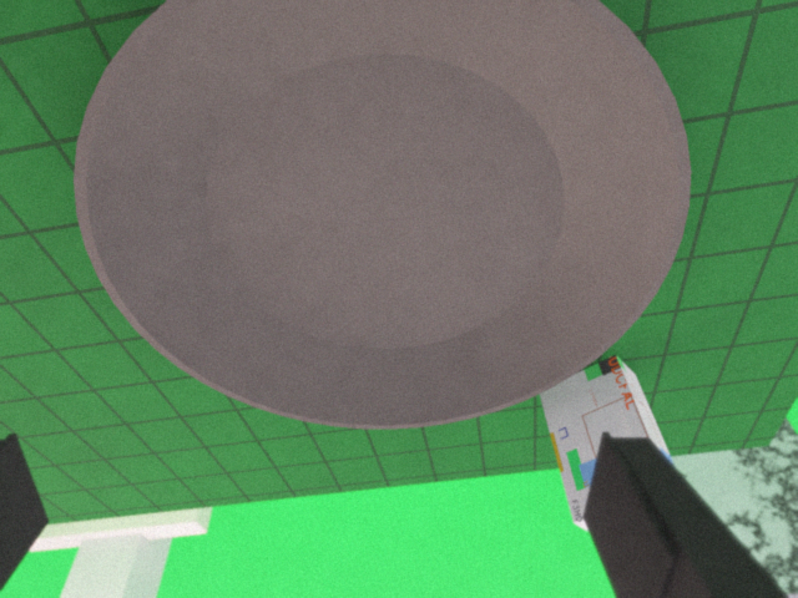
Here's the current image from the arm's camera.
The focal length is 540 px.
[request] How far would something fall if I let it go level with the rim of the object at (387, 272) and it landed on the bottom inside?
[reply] 0.8 inches
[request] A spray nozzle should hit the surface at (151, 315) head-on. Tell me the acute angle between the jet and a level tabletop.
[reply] 51 deg
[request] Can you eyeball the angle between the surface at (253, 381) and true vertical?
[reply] 53 deg
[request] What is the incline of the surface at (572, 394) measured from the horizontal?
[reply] 90 deg
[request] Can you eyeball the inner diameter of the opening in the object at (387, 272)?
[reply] 7.5 inches
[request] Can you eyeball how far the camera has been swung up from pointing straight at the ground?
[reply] 44 deg
